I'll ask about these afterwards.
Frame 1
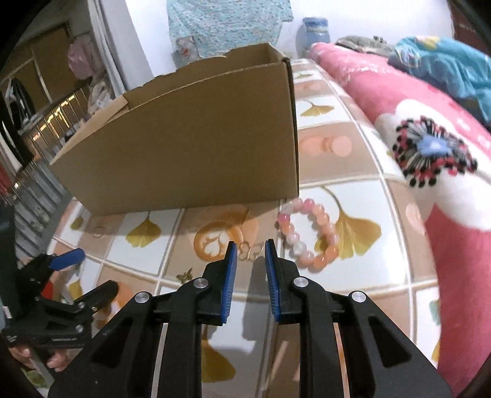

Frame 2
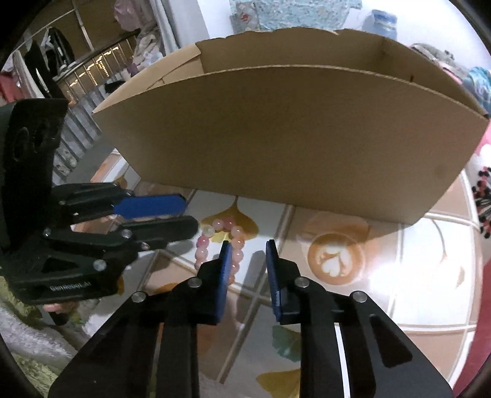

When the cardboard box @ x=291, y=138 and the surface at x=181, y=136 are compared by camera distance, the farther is the surface at x=181, y=136.
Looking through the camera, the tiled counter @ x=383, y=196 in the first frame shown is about 13 cm away.
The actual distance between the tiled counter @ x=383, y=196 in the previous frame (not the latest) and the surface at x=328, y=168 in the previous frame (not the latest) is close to 6 cm.
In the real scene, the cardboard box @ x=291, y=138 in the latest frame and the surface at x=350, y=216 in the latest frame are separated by 9 cm, point to point.
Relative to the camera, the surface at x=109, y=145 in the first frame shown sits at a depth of 11 cm.
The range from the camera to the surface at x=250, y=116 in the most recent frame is 9 cm.
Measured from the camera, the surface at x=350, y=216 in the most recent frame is 14 cm away.
